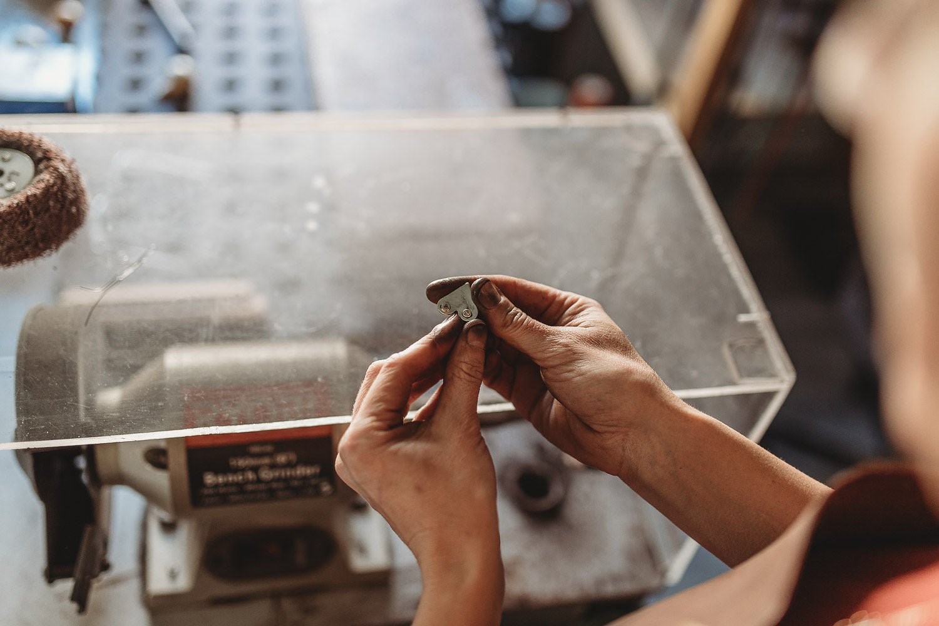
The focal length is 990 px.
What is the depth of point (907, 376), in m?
0.50
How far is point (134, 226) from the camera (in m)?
0.79
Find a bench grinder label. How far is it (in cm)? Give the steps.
Pixel: (259, 466)
Endpoints: (189, 473), (330, 460)
Apparent size = √((330 − 189)² + (473 − 460)²) = 142 px
True size ≈ 10.5 cm
Distance = focal length × true size ÷ apparent size = 990 × 10.5 ÷ 142 = 73.2 cm
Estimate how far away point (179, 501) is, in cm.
74.2
